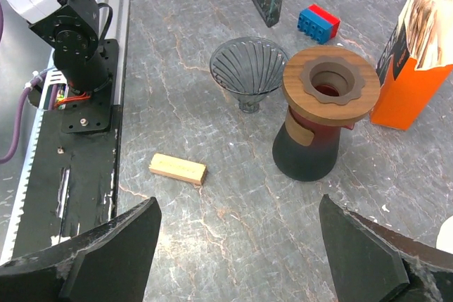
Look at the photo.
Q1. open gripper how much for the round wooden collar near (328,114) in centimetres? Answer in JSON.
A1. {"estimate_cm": 9.7}

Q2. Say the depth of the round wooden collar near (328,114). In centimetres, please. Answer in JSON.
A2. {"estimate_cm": 29.2}

